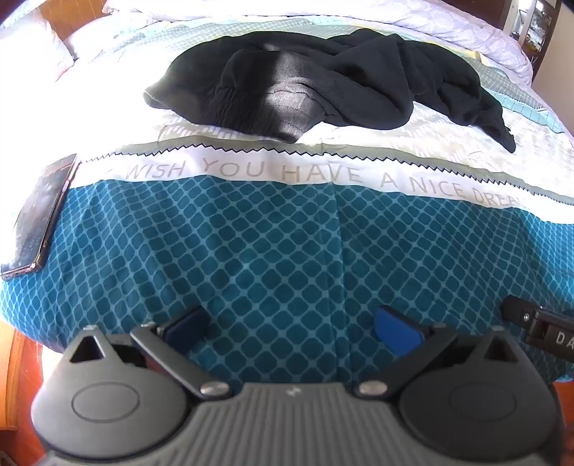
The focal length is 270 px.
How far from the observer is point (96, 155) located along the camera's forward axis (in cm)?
24.4

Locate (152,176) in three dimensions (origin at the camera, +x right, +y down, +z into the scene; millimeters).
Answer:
(-135, -67, 224)

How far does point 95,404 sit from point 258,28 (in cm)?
76.4

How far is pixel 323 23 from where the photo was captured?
591 mm

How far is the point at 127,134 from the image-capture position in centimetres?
26.2

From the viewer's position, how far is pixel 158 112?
0.285 metres

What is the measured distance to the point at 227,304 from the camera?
16.6 centimetres

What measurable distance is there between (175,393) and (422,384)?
0.205 feet

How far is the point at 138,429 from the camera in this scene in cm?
4.0

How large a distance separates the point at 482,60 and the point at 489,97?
2.313 feet

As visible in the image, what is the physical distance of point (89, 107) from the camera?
12.57 inches

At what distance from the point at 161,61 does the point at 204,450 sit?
0.576 metres

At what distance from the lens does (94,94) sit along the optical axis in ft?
1.140

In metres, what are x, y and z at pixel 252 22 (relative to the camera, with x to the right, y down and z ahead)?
(-0.124, -0.678, 0.587)

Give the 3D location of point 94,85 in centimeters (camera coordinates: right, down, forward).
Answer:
(-43.0, -34.7, 37.4)

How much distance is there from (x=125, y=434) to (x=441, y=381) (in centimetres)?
7.7

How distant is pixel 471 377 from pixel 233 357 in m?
0.130

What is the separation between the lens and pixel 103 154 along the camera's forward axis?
24.4 cm
